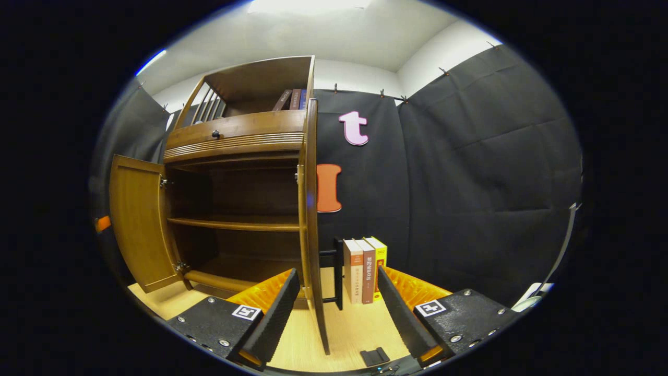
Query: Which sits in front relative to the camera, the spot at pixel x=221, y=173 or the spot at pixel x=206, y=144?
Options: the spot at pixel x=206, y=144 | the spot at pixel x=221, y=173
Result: the spot at pixel x=206, y=144
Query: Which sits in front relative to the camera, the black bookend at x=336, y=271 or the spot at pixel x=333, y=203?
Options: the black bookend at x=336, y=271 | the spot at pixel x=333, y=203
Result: the black bookend at x=336, y=271
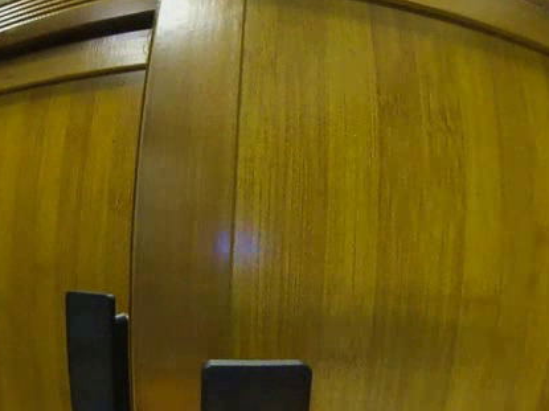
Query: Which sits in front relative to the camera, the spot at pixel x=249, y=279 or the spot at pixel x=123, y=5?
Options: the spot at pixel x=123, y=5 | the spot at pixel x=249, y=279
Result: the spot at pixel x=249, y=279
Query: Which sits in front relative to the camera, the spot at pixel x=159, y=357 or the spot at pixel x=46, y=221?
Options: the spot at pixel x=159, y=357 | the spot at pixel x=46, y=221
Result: the spot at pixel x=159, y=357
